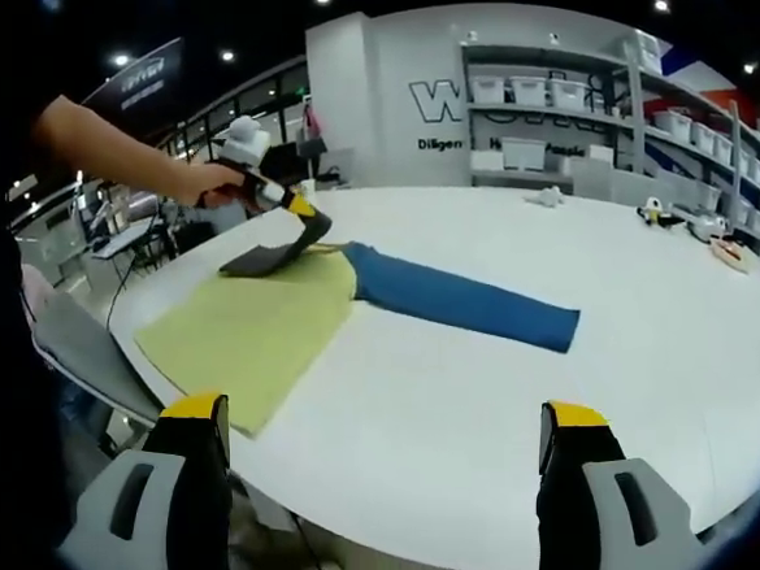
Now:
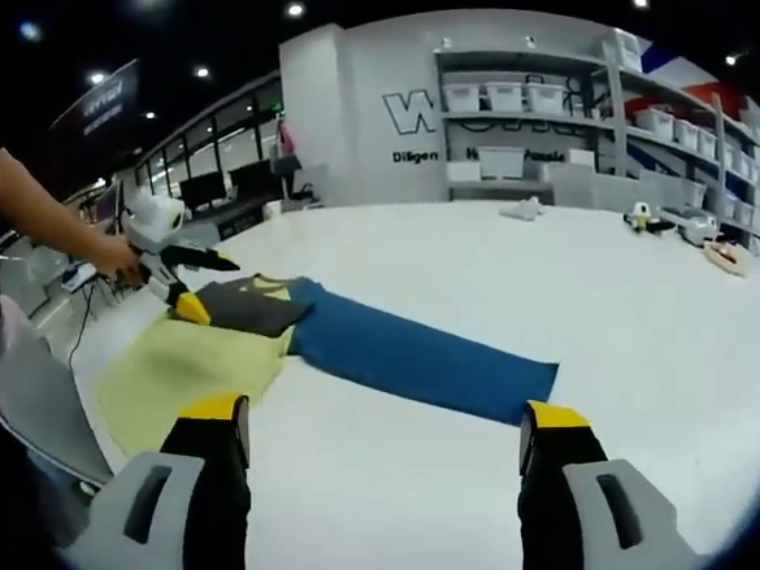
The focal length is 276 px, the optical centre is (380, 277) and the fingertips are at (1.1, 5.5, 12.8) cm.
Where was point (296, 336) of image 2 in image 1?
[362, 285]
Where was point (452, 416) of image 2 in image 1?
[499, 341]
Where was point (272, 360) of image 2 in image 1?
[339, 305]
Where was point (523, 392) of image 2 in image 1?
[552, 329]
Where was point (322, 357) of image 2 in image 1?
[387, 301]
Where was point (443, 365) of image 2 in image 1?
[488, 307]
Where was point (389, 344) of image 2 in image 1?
[442, 292]
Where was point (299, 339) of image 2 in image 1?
[365, 287]
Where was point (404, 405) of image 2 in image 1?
[461, 334]
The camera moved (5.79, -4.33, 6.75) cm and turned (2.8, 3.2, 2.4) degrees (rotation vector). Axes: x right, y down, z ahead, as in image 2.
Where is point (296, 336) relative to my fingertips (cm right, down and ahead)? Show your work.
Match in image 1: (362, 285)
Lens distortion: too large to triangulate
Depth by eye ≈ 34.5 cm
Right of the camera ≈ -10.9 cm
Down from the camera ≈ 7.8 cm
Offset = (right, down, depth) - fingertips = (-10.9, 7.8, 34.5) - (1.1, 5.5, 12.8) = (-12.0, 2.3, 21.7) cm
Between the fingers? no
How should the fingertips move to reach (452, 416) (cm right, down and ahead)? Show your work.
Match in image 1: (499, 341)
Lens distortion: too large to triangulate
Depth by eye ≈ 21.8 cm
Right of the camera ≈ 6.5 cm
Down from the camera ≈ 12.4 cm
Offset = (right, down, depth) - fingertips = (6.5, 12.4, 21.8) - (1.1, 5.5, 12.8) = (5.4, 6.9, 9.0) cm
Between the fingers? no
